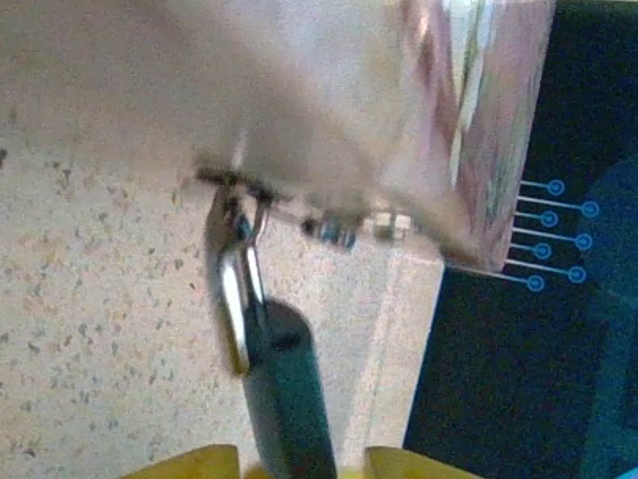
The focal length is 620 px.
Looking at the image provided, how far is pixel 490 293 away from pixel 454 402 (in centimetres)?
12.6

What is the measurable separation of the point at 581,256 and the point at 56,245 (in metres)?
0.636

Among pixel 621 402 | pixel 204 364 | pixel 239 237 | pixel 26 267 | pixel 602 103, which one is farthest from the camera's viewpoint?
pixel 602 103

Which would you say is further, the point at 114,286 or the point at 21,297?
the point at 114,286

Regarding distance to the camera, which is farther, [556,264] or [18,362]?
[556,264]

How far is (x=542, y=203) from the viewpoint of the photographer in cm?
69.8

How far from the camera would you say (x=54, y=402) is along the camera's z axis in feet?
0.468

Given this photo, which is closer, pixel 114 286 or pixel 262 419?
pixel 262 419

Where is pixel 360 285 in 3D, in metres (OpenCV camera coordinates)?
(0.024, 0.027, 0.366)

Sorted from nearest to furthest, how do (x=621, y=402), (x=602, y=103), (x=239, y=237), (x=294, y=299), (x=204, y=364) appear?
1. (x=239, y=237)
2. (x=204, y=364)
3. (x=294, y=299)
4. (x=621, y=402)
5. (x=602, y=103)

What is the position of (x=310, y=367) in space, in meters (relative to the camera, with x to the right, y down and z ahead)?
(-0.001, 0.020, 0.098)

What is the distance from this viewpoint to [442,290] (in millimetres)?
706

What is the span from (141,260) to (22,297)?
0.131 ft

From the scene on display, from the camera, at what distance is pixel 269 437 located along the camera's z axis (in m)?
0.099

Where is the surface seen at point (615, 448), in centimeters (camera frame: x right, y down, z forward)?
(29.5, 20.8, 61.7)

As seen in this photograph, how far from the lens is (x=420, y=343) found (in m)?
0.596

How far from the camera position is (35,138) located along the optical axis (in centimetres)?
12.3

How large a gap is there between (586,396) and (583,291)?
10.8cm

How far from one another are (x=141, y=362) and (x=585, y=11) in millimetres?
737

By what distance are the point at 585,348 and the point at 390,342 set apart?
0.929 ft

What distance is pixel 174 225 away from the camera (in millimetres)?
176

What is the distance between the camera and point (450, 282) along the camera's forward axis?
70.4cm

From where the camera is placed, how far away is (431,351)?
2.272ft
